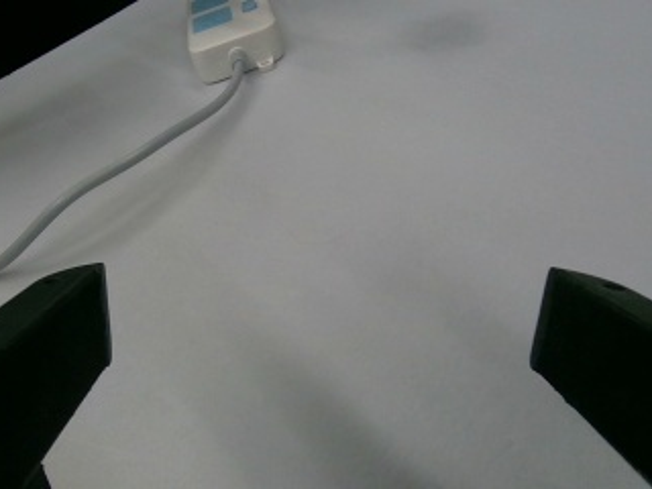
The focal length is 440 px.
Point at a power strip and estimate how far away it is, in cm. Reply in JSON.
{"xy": [231, 25], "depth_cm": 33.5}
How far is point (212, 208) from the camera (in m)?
0.253
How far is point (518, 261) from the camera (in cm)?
17.7
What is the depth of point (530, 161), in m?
0.207
